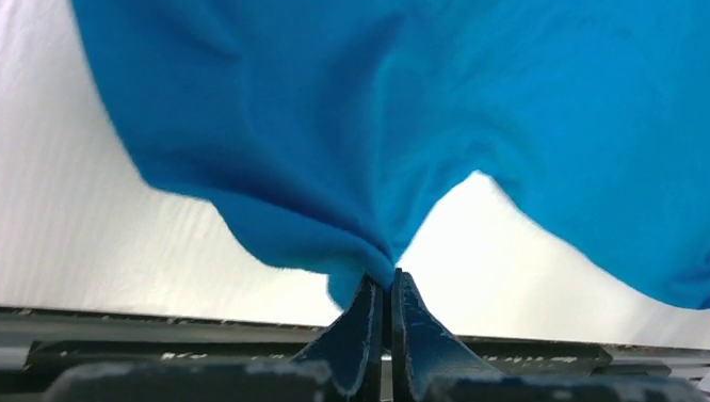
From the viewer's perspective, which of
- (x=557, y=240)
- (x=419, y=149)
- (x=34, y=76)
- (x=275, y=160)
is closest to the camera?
(x=34, y=76)

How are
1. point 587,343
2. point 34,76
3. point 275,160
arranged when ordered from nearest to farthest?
point 34,76 < point 275,160 < point 587,343

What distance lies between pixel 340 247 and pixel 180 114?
0.070 metres

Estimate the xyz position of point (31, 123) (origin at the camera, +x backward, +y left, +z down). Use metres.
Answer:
(-0.146, 0.096, -0.023)

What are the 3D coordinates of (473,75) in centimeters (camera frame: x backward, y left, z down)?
(-19.9, -5.2, -5.5)

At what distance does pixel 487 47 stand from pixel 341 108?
70mm

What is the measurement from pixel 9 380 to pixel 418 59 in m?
0.196

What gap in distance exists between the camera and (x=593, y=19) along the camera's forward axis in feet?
0.695

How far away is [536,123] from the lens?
9.03 inches

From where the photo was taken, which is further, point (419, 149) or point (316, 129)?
point (419, 149)

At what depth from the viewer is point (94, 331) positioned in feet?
0.631

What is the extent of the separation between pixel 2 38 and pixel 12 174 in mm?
41

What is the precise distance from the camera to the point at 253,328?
0.227m

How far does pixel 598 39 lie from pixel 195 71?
18.6cm

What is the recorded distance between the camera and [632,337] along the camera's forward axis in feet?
1.476

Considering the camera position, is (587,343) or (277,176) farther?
(587,343)

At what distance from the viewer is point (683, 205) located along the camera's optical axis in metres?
0.339

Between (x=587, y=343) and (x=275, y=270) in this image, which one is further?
(x=587, y=343)

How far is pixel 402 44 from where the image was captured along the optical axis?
0.577 feet

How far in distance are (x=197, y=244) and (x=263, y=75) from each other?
2.89 inches

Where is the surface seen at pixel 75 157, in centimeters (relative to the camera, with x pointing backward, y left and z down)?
(-15.6, 8.9, -1.4)

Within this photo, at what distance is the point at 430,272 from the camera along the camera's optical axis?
0.855 feet

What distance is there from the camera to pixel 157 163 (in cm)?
16.7
